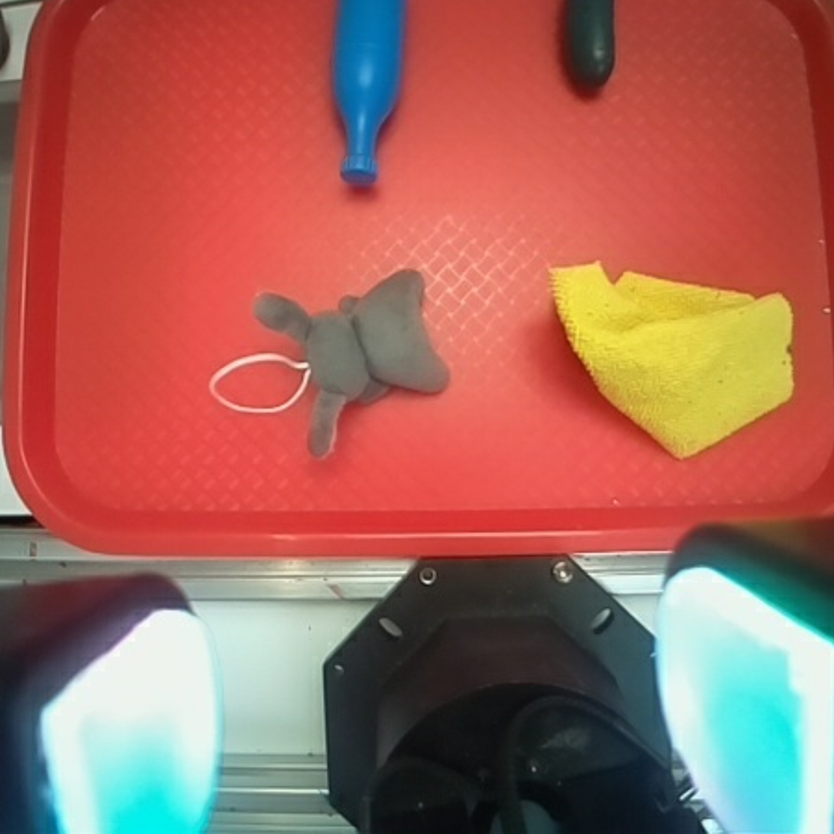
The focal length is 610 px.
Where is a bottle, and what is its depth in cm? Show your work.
Position in the image: (368, 54)
Edge pixels: (333, 65), (401, 69)
Size in the image = sqrt((401 - 333)^2 + (69 - 65)^2) = 68 px
Actual size ≈ 3.1 cm
Distance = focal length * actual size / size in the image = 610 * 3.1 / 68 = 27.8 cm
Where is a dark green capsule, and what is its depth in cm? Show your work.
Position in the image: (588, 17)
Edge pixels: (564, 21), (612, 22)
Size in the image = sqrt((612 - 564)^2 + (22 - 21)^2) = 48 px
Actual size ≈ 2.2 cm
Distance = focal length * actual size / size in the image = 610 * 2.2 / 48 = 28.0 cm
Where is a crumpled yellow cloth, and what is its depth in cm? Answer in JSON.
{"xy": [681, 352], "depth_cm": 23.9}
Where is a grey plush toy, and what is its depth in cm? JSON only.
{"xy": [355, 350], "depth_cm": 25.9}
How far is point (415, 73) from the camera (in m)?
0.29
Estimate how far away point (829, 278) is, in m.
0.29
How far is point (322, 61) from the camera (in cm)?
29.3
